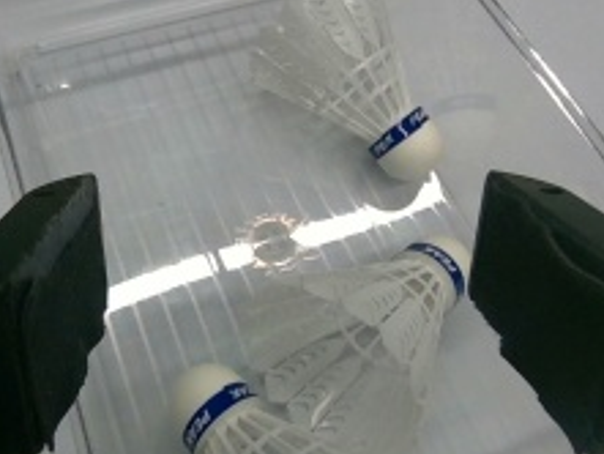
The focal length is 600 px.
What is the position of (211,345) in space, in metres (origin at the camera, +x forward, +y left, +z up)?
(0.206, 0.032, -0.042)

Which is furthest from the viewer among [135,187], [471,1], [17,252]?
[471,1]

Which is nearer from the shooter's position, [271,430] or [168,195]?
[271,430]

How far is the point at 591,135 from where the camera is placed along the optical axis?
278 mm

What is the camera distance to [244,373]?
20.3 cm

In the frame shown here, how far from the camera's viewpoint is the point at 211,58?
10.58 inches

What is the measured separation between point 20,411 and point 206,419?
9.9 centimetres

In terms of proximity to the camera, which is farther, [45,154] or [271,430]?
[45,154]

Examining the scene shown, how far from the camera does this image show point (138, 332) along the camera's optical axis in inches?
8.04

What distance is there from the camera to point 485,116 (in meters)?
0.274

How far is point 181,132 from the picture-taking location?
24.7 centimetres

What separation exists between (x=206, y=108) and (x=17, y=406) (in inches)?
7.77

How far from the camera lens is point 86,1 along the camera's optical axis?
0.276m

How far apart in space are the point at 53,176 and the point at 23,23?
0.087 meters

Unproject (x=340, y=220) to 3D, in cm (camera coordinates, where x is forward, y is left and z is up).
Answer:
(23.8, -1.4, 0.3)

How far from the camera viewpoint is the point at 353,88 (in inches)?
8.74

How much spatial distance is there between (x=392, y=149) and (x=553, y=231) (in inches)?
5.47

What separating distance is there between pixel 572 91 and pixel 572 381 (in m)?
0.237

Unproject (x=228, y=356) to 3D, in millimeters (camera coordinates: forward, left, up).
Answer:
(205, 26, -45)

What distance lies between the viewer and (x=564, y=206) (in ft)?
0.313

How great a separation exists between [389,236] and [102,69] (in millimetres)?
144

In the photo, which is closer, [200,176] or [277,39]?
[277,39]

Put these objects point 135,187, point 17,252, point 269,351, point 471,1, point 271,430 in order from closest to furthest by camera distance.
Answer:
point 17,252
point 271,430
point 269,351
point 135,187
point 471,1
